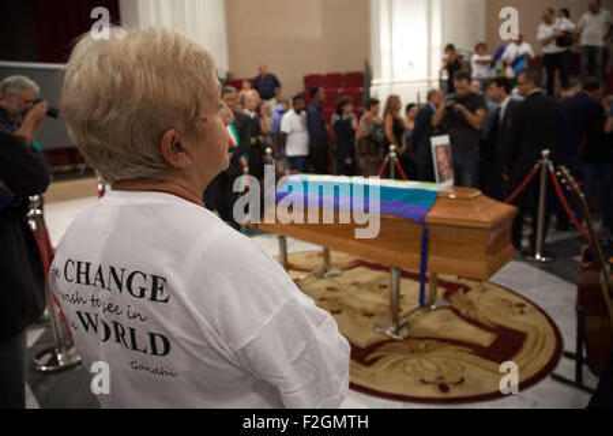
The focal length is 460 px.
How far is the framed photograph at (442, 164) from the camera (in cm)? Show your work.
Endpoints: (439, 135), (445, 189)
True size ≈ 30.4 cm
Apparent size = √((445 - 439)² + (189 - 135)²) = 54 px
Depth = focal length × true size / apparent size = 460 × 30.4 / 54 = 259.0 cm
